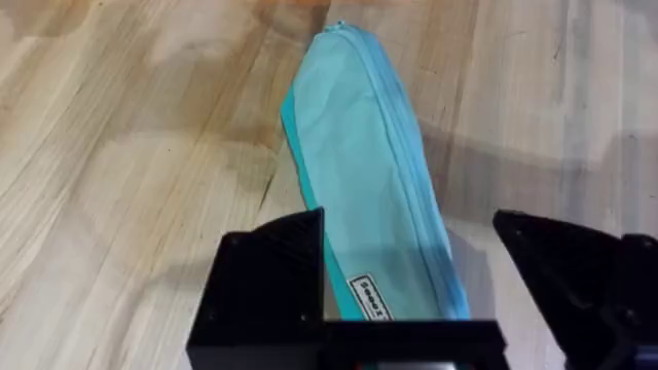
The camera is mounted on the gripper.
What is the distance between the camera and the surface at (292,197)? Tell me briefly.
Around 289 mm.
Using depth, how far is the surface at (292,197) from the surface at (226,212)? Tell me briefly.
Just about 50 mm.
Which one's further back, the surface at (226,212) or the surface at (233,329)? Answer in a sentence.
I think the surface at (226,212).
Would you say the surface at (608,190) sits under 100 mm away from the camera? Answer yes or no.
no
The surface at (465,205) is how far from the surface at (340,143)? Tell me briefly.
~137 mm
